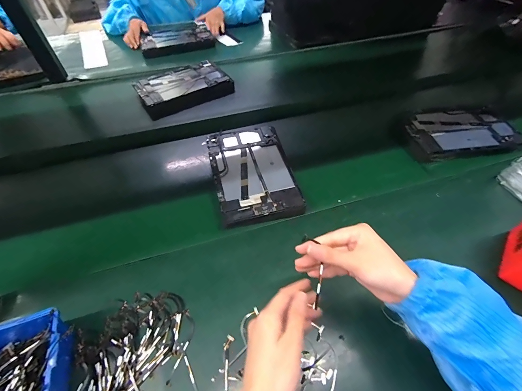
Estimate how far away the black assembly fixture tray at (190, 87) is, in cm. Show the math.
Endpoints: (141, 104), (227, 74)
True span ≈ 27.3 cm
Span in the image = √((227 - 141)² + (104 - 74)²) = 91 px
Focal length ≈ 260 px
Depth = focal length × true span / span in the image = 260 × 27.3 / 91 = 78.0 cm
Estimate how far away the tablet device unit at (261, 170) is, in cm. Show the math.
Endpoints: (242, 128), (263, 222)
True span ≈ 20.2 cm
Span in the image = √((263 - 242)² + (222 - 128)²) = 96 px
Depth = focal length × true span / span in the image = 260 × 20.2 / 96 = 54.7 cm
